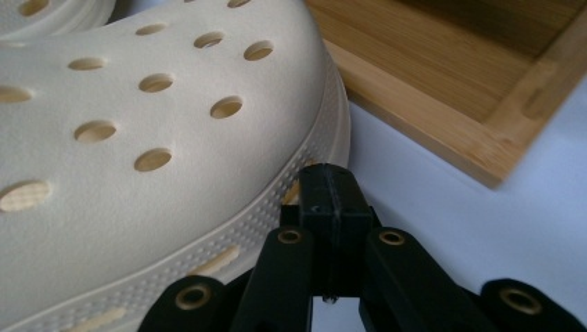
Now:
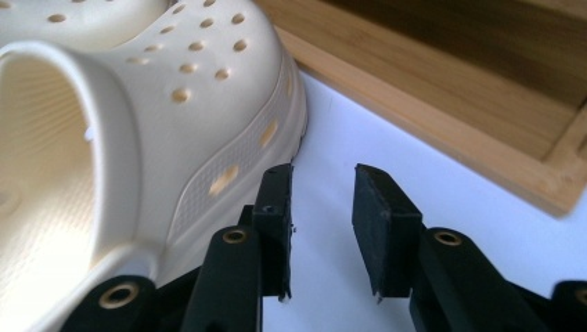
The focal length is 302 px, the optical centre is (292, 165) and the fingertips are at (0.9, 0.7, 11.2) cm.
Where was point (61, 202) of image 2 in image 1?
out of view
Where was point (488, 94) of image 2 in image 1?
[433, 45]
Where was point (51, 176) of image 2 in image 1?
out of view
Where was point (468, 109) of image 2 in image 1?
[408, 63]
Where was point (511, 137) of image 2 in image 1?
[452, 94]
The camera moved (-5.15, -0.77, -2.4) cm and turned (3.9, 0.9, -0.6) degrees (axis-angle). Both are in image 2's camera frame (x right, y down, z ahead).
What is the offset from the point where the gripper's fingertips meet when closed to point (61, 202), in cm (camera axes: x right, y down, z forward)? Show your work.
Same point in image 1: out of view, so can't triangulate
Depth ≈ 15.0 cm
Right of the camera = (x - centre x) × depth / focal length = (61 - 292) × 15.0 / 302 = -11.5 cm
Down from the camera = (y - centre y) × depth / focal length = (202 - 165) × 15.0 / 302 = 1.8 cm
From the fingertips = (right, down, depth) - fingertips = (-11.5, 1.8, 15.0) - (0.9, 0.7, 11.2) = (-12.4, 1.1, 3.8) cm
Between the fingers? no
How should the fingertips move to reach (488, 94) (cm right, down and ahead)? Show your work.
Same point in image 1: (433, 45)
Lens distortion: small
With the camera's turn undone = (433, 45) rotated by (-3.9, -0.9, 0.6) degrees = (425, 70)
Disparity in x = 425 - 488 = -63 px
Pixels from centre = 425 - 292 = 133 px
Depth = (focal length × move right - pixels from centre × move ahead) / disparity = (302 × (-5.15) - 133 × (-2.4)) / (-63) = (-1555.3 - (-319.2)) / (-63) = -1236.1 / (-63) = 19.6 cm
Right of the camera = (x - centre x) × depth / focal length = (488 - 292) × 19.6 / 302 = 12.7 cm
Down from the camera = (y - centre y) × depth / focal length = (94 - 165) × 19.6 / 302 = -4.6 cm
From the fingertips = (right, down, depth) - fingertips = (12.7, -4.6, 19.6) - (0.9, 0.7, 11.2) = (11.8, -5.3, 8.4) cm
Between the fingers? no
